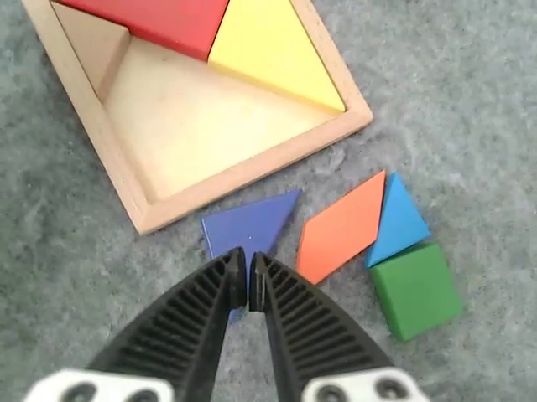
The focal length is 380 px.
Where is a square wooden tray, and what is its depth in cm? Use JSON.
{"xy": [95, 117], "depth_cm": 16.3}
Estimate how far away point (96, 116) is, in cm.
16.3
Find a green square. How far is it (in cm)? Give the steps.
Position in the image: (415, 290)
Edge pixels: (401, 254), (431, 326)
Span in pixels = √((431 - 401)² + (326 - 254)²) = 78 px
Physical span ≈ 3.6 cm
Distance from the camera = focal length × physical span / span in pixels = 380 × 3.6 / 78 = 17.5 cm
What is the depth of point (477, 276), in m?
0.193
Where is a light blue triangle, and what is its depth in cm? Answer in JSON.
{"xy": [398, 219], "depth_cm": 18.1}
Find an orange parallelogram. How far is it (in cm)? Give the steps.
Position in the image: (343, 229)
Edge pixels: (297, 263), (382, 201)
Span in pixels = √((382 - 297)² + (263 - 201)²) = 105 px
Physical span ≈ 5.1 cm
Distance from the camera = focal length × physical span / span in pixels = 380 × 5.1 / 105 = 18.5 cm
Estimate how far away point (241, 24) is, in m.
0.179
